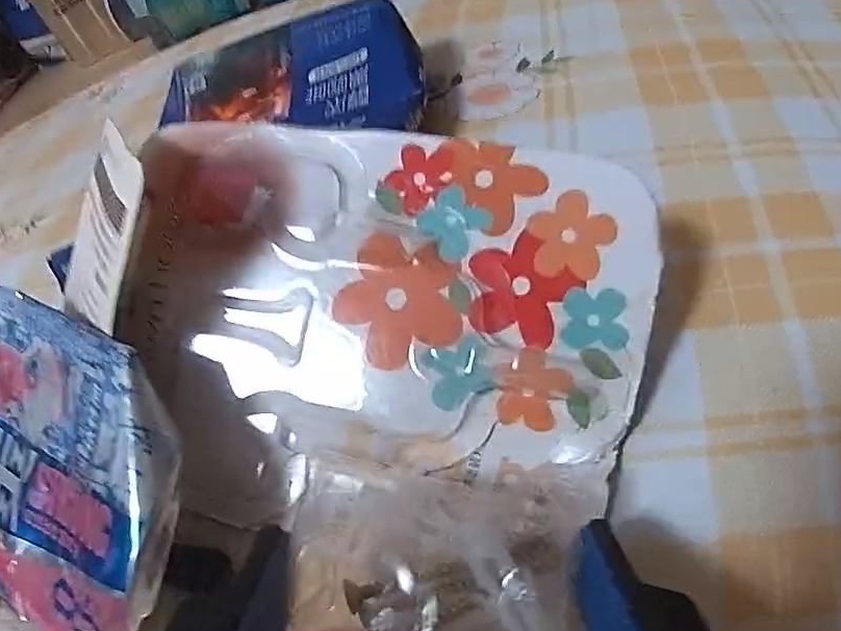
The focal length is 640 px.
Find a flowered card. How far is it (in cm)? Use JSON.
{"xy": [409, 302], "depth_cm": 15.5}
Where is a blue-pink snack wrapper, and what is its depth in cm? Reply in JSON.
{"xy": [61, 513], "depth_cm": 14.6}
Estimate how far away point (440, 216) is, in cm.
15.4
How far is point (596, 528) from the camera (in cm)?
11.4
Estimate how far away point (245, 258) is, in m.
0.163
